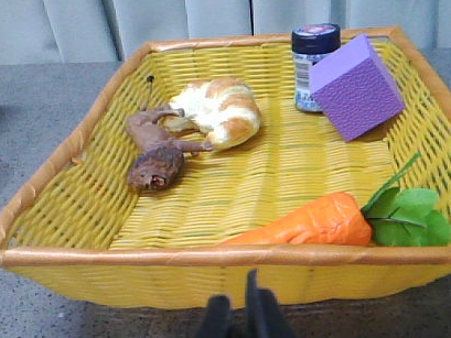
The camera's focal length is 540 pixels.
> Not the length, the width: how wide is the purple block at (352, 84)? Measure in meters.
Best guess: 0.062 m.
